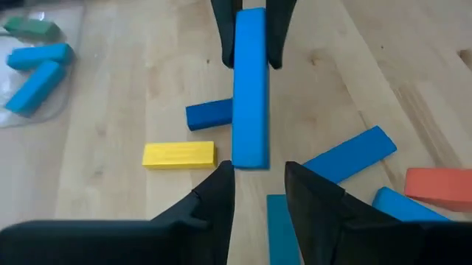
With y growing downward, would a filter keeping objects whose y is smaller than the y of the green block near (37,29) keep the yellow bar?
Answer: no
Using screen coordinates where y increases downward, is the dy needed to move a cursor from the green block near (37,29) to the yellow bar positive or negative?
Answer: positive
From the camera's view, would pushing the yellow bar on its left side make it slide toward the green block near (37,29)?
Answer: no
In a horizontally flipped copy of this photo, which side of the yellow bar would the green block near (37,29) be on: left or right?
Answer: right
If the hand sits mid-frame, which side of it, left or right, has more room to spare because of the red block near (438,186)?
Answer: left
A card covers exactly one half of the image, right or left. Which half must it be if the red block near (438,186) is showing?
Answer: left
